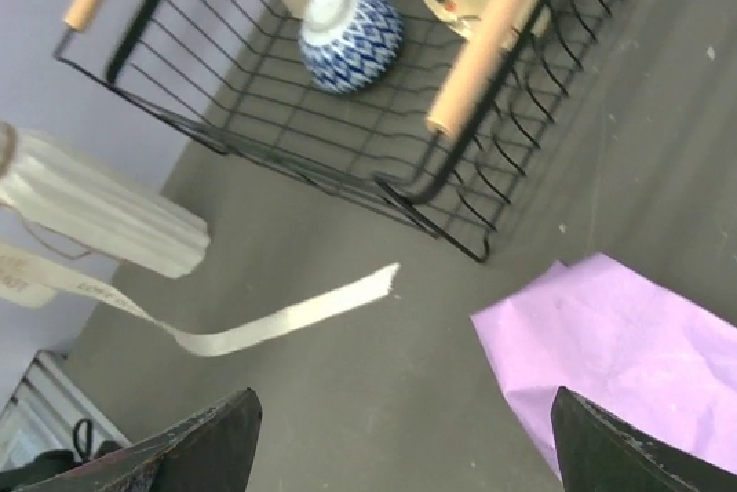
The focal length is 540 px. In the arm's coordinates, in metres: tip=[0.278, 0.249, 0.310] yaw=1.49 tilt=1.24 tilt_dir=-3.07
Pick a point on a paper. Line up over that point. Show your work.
Paper: at (591, 330)
Where the gripper would land: (572, 474)
Error right in the picture ≈ 0.031 m
Error up in the picture ≈ 0.089 m
Picture right, in the arm's axes = (cos(yaw), sin(yaw)) = (cos(1.49), sin(1.49)) = (0.081, 0.997)
Picture up, in the arm's axes = (-sin(yaw), cos(yaw)) = (-0.997, 0.081)
Move = error right × picture right + error up × picture up = 0.031 × (0.081, 0.997) + 0.089 × (-0.997, 0.081) = (-0.086, 0.038) m
Target = tip + move = (0.278, 0.249) + (-0.086, 0.038) = (0.192, 0.287) m
Length of the move = √((-0.086)² + 0.038²) = 0.094 m
Lined up before the move (within 0.02 m)? 0.094 ≥ 0.02, so no
